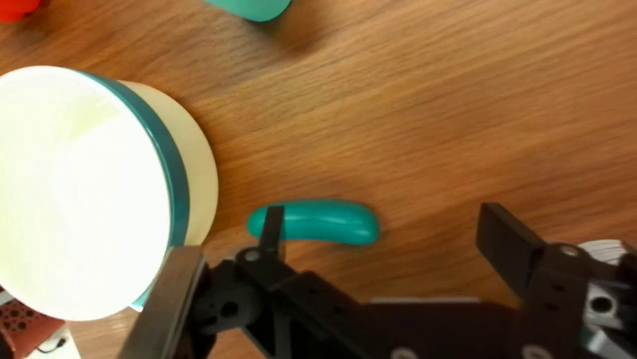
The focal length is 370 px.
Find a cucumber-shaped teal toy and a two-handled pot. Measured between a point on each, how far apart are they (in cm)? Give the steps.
Cucumber-shaped teal toy: pixel (323, 221), depth ≈ 19.5 cm
Two-handled pot: pixel (203, 169), depth ≈ 20.1 cm
Offset across the image ≈ 7.2 cm
Depth offset = 20.1 - 19.5 = 0.6 cm
Distance = √(offset across the image² + depth offset²) = √(7.2² + 0.6²) = 7.2 cm
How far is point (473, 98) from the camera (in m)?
0.19
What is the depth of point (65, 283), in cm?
20.3
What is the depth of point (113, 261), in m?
0.22
